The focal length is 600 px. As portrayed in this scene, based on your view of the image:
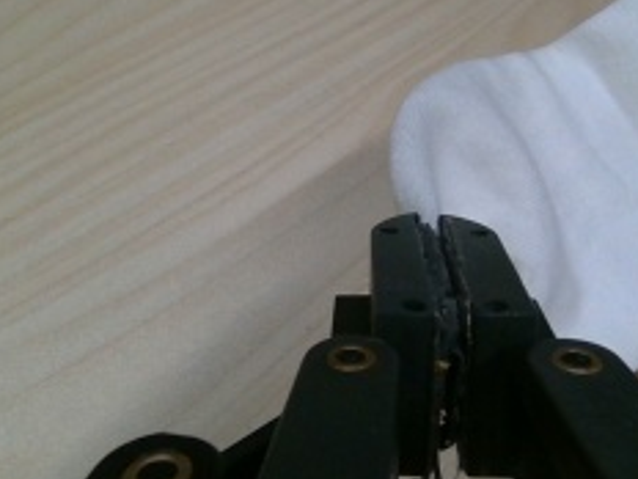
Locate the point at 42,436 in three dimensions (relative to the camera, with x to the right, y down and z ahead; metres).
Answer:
(-0.060, 0.043, 0.137)

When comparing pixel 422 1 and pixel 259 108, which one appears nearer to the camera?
pixel 259 108

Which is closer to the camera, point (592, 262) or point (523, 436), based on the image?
point (523, 436)

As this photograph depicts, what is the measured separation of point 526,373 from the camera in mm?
68

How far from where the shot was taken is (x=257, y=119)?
0.187 metres

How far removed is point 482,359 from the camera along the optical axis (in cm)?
7.5

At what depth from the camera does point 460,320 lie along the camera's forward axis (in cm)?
8.1

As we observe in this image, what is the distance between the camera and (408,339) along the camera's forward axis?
0.077 meters

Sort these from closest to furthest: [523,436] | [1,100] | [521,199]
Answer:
[523,436]
[521,199]
[1,100]

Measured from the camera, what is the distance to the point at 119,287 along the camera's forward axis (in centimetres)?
15.6

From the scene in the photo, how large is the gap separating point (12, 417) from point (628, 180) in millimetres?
161

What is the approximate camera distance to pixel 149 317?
0.152m

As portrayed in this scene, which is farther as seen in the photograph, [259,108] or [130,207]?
[259,108]

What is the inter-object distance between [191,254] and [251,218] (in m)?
0.019

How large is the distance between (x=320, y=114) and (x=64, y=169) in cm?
7.6

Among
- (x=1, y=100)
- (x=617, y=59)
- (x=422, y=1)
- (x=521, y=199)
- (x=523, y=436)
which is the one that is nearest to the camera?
(x=523, y=436)

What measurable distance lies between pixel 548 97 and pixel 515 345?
97mm

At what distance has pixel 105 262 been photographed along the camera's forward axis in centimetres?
15.8

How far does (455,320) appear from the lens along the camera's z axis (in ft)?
0.268

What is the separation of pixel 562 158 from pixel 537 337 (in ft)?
0.271

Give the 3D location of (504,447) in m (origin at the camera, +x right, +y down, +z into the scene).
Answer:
(0.024, 0.027, 0.076)

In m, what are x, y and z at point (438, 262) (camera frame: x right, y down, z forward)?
(0.019, 0.004, 0.092)

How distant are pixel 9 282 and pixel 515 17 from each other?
194 mm
